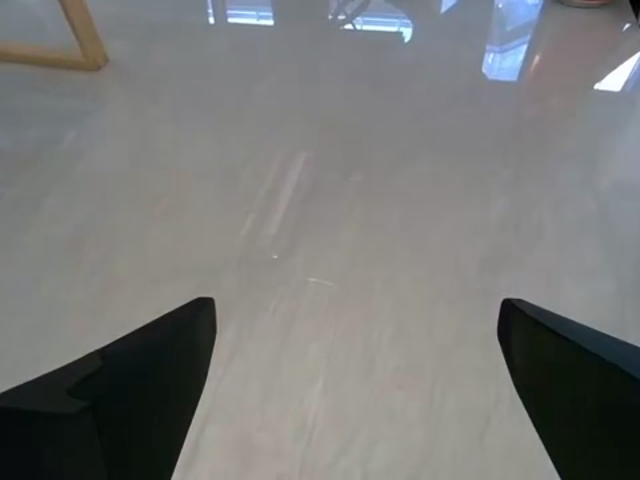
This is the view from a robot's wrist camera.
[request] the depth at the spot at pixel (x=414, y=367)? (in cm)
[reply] ~19.7 centimeters
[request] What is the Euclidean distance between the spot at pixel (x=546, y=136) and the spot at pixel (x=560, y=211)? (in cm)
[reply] ~7.2 centimeters
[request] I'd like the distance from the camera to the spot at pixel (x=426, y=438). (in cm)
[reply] ~17.8 centimeters
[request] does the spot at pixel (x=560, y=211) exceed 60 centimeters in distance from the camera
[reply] no
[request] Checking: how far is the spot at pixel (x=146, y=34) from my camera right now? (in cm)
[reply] ~42.4 centimeters
